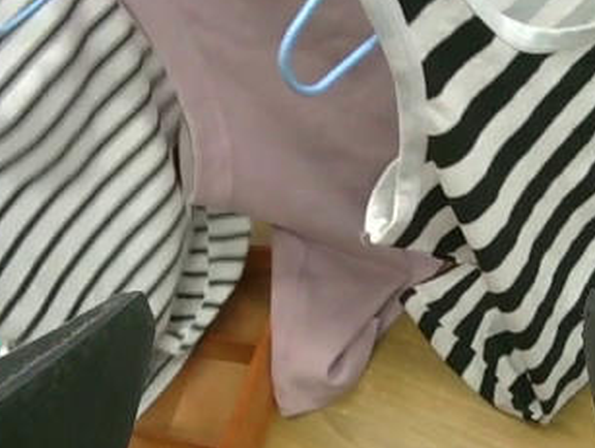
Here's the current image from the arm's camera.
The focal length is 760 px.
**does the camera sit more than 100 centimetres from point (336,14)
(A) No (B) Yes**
(A)

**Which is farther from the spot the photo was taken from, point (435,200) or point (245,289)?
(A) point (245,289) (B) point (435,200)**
(A)

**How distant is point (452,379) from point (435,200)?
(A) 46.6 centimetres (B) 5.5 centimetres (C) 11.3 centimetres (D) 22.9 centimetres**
(D)

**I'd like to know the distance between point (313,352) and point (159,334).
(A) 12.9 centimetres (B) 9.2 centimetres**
(A)

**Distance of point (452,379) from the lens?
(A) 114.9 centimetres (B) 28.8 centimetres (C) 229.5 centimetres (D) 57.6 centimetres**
(D)

